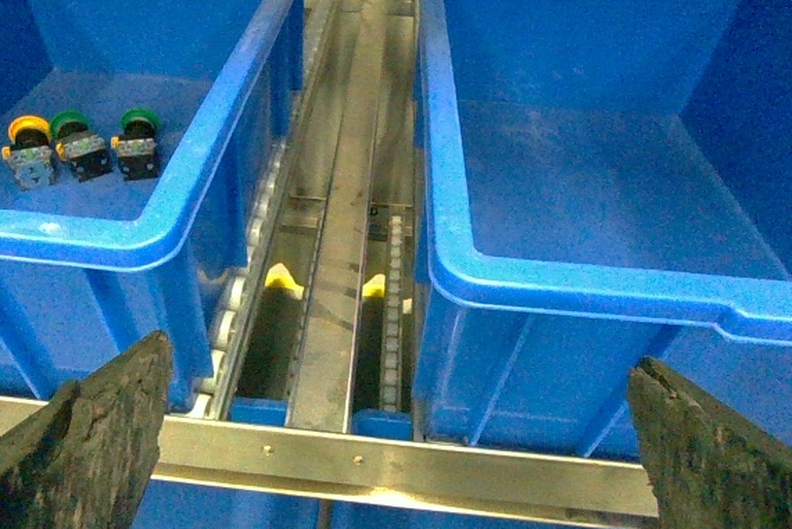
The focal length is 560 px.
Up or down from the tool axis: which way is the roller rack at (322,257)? In the end effector's frame, pointing straight at the roller rack at (322,257) requires the gripper to move down.
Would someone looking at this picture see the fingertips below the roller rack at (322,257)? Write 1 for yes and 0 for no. 1.
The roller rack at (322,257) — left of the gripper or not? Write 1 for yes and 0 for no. 1
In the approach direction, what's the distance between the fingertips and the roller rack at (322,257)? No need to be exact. Along the gripper's pointing direction, the roller rack at (322,257) lies ahead of the fingertips by 30 centimetres.
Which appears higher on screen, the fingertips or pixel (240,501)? In the picture, the fingertips appear higher than pixel (240,501).
